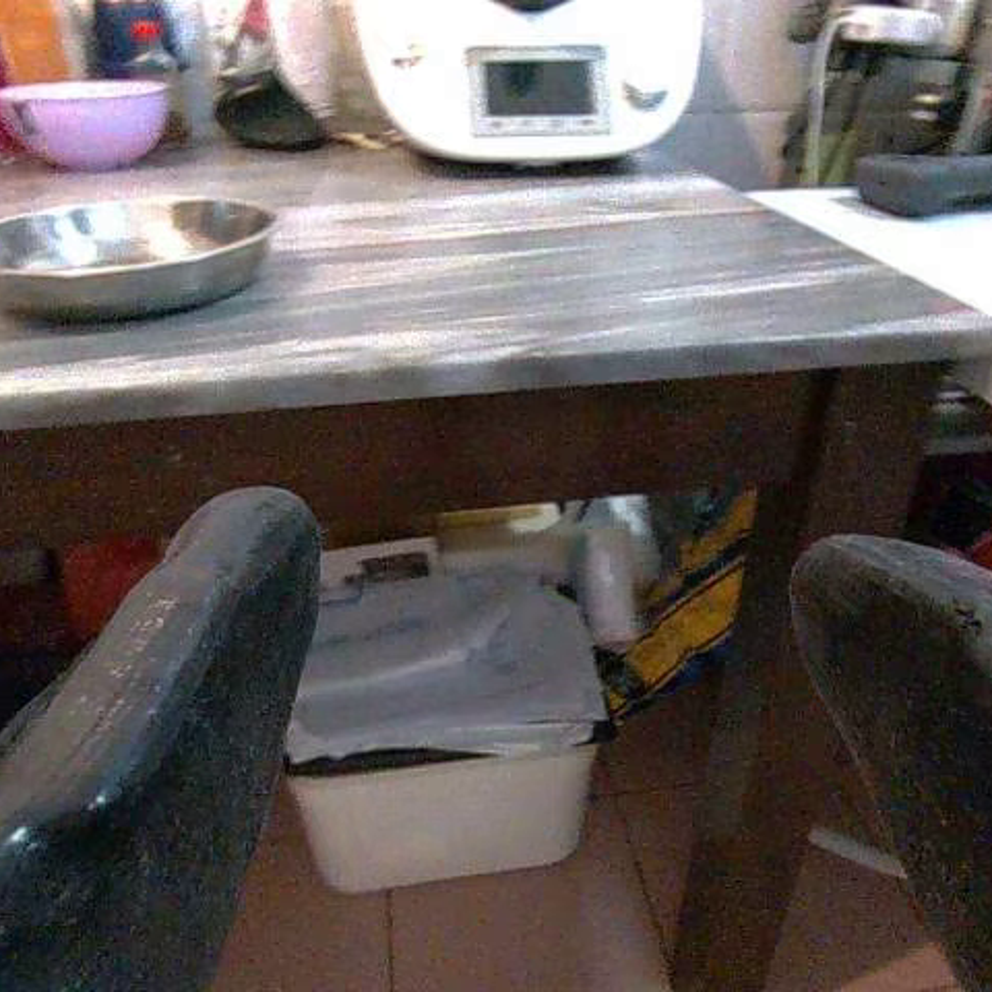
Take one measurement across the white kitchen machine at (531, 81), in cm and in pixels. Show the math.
Physical size ≈ 27.0 cm
Opposite edges: (373, 81), (693, 81)
Apparent size = 693 − 373 = 320 px
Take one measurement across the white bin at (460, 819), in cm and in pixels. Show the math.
Physical size ≈ 30.4 cm
Opposite edges: (308, 834), (583, 807)
Apparent size = √((583 − 308)² + (834 − 807)²) = 276 px
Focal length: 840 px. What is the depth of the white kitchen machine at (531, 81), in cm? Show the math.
Distance from the camera = focal length × physical size / apparent size = 840 × 27.0 / 320 = 70.9 cm
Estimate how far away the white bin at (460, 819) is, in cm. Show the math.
Distance from the camera = focal length × physical size / apparent size = 840 × 30.4 / 276 = 92.5 cm
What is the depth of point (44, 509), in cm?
36.5
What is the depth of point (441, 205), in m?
0.625
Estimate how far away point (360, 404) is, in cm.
36.1
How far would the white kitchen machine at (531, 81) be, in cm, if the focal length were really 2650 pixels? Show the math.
Distance from the camera = focal length × physical size / apparent size = 2650 × 27.0 / 320 = 223.6 cm
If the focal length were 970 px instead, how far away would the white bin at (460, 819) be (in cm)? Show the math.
Distance from the camera = focal length × physical size / apparent size = 970 × 30.4 / 276 = 106.8 cm
